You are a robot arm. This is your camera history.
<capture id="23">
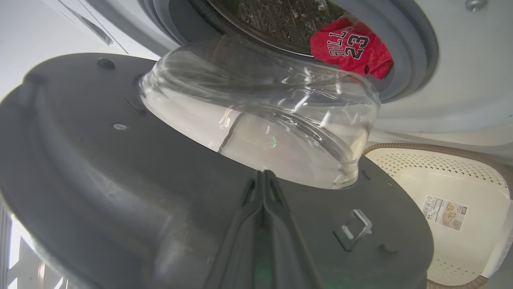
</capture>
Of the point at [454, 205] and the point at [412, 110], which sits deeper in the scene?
The point at [454, 205], by depth.
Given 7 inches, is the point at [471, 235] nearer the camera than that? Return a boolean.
False
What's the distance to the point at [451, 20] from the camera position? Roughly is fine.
Depth: 5 inches.
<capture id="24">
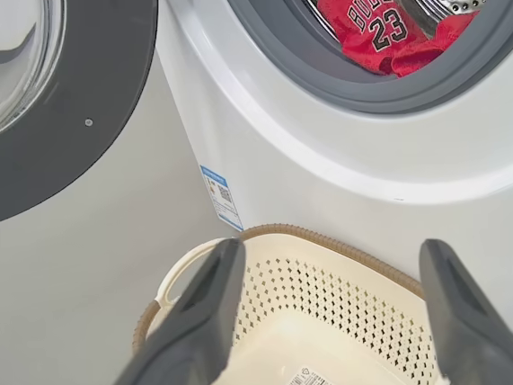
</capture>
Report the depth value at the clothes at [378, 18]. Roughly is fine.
16 inches.
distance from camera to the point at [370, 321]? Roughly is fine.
Approximately 19 inches.
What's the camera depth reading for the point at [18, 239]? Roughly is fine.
The point at [18, 239] sits about 35 inches away.
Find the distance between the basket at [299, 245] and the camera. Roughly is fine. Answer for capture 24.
Roughly 20 inches.
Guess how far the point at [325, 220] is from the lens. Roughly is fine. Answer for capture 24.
Maybe 19 inches.
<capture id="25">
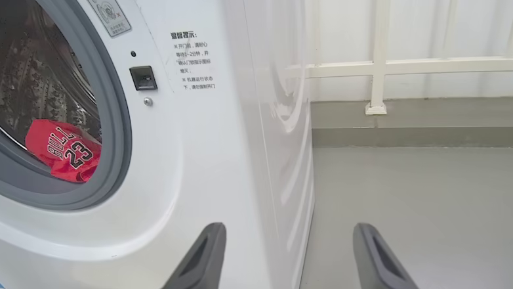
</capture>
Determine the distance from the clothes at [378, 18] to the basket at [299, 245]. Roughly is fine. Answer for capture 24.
The distance is about 10 inches.
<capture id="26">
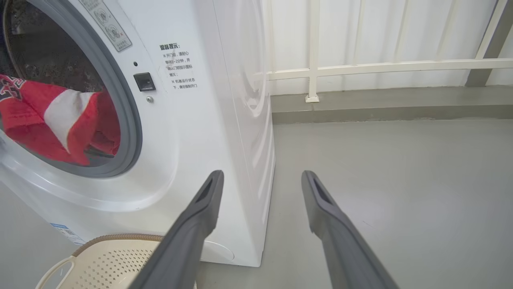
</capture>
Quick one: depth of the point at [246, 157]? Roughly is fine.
That's 13 inches.
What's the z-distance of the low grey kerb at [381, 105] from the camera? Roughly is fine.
Maybe 38 inches.
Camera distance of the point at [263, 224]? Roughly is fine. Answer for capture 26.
About 20 inches.
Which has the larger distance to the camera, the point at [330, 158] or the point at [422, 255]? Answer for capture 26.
The point at [330, 158], I'd say.
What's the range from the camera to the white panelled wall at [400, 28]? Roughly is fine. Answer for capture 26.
Maybe 34 inches.
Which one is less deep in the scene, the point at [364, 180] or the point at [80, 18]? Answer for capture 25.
The closer one is the point at [80, 18].
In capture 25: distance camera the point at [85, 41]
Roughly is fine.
Roughly 12 inches.
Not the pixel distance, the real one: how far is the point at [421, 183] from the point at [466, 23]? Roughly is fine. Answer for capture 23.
It's about 16 inches.
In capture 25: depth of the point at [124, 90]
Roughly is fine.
Roughly 13 inches.
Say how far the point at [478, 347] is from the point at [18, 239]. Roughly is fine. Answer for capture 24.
It comes to 38 inches.
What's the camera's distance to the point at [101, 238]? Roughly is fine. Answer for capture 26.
I'd say 18 inches.
